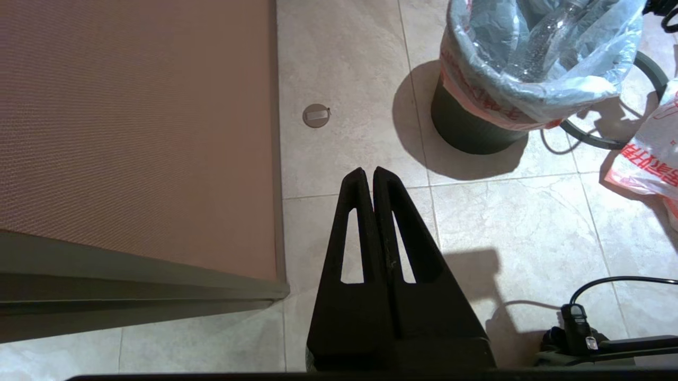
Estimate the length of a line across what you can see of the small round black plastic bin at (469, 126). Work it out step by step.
Physical size ≈ 17.3 cm
Edge pixels: (432, 104), (505, 148)
Size in pixels = sqrt((505 - 432)^2 + (148 - 104)^2) = 85 px
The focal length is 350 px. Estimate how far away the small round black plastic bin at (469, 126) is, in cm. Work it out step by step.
Depth = focal length * physical size / size in pixels = 350 * 17.3 / 85 = 71.2 cm
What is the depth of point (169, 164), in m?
0.256
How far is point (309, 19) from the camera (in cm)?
86.7
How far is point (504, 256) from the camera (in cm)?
65.8
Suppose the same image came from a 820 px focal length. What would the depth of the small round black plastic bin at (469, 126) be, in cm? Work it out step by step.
Depth = focal length * physical size / size in pixels = 820 * 17.3 / 85 = 166.9 cm
